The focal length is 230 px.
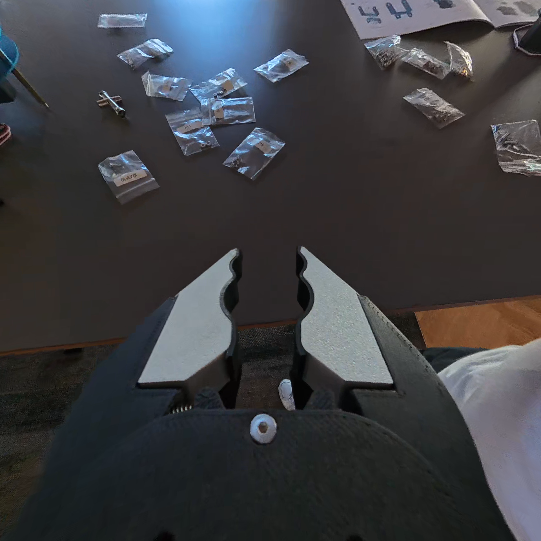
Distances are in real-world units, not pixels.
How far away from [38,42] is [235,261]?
46.8cm

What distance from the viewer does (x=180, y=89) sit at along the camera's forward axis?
280 millimetres

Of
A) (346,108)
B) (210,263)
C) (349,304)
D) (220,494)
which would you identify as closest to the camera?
(220,494)

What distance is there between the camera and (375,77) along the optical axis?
0.29 metres

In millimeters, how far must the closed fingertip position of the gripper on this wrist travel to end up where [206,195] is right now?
114

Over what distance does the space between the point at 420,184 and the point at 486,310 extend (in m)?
1.48

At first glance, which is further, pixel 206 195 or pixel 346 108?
pixel 346 108

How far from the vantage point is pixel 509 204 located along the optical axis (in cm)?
22.5

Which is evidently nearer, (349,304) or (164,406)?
(164,406)

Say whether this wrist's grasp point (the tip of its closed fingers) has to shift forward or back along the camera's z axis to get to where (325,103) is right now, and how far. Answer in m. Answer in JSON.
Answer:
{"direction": "forward", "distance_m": 0.122}

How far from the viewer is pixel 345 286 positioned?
9.9cm

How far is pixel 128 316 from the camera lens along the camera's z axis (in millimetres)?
183

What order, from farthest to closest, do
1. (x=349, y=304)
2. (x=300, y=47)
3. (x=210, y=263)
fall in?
(x=300, y=47)
(x=210, y=263)
(x=349, y=304)

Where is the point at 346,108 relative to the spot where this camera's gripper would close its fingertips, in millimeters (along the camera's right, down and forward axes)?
(91, -180, 119)

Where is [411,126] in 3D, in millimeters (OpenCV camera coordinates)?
(163, -166, 262)

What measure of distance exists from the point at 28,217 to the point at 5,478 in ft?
4.97

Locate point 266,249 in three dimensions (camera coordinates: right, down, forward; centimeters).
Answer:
(-0.3, -1.9, 20.5)

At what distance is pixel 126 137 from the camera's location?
25.1 cm

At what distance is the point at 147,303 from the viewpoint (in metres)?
0.19

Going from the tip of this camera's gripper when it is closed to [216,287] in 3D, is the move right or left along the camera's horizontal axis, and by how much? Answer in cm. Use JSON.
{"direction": "left", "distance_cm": 2.3}

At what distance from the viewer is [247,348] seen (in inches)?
46.25

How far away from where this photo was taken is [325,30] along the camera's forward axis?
330mm

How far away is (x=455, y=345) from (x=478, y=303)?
1306 mm

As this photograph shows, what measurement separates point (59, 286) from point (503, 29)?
25.77 inches

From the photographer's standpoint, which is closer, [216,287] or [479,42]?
[216,287]

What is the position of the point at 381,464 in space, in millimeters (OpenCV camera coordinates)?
(22, 38, 45)

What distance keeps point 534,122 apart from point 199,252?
0.39 m
